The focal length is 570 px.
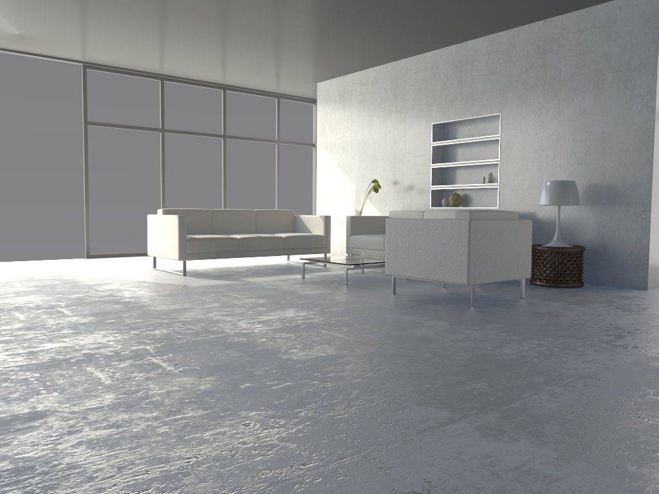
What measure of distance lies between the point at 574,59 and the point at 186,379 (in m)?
4.75

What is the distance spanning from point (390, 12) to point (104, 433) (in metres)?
4.74

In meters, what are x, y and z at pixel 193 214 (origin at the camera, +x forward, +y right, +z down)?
(6.20, -1.48, -0.35)

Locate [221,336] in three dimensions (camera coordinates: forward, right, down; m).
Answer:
(2.92, -0.55, 0.46)

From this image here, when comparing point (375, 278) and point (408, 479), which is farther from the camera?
point (375, 278)

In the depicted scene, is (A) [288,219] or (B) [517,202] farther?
(A) [288,219]

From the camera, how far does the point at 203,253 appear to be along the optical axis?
5652mm

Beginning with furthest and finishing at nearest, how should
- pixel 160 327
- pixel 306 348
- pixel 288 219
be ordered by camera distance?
pixel 288 219, pixel 160 327, pixel 306 348

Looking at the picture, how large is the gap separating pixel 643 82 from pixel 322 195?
4481 millimetres

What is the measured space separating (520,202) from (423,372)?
3.91 metres

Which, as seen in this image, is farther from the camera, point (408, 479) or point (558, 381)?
point (558, 381)

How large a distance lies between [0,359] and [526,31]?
17.5 feet

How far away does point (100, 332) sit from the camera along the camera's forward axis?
2975 mm

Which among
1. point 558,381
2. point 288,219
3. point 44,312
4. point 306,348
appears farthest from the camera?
point 288,219

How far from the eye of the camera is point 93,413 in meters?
1.80

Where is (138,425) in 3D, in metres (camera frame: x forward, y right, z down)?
(1.70, -0.57, 0.53)

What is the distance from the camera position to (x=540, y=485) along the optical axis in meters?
1.35

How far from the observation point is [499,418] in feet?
5.86

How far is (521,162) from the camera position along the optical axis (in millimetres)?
5730

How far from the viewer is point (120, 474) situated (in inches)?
54.6

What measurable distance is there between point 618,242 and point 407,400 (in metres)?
3.86

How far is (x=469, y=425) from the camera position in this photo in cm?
173

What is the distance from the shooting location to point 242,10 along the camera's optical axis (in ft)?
17.4
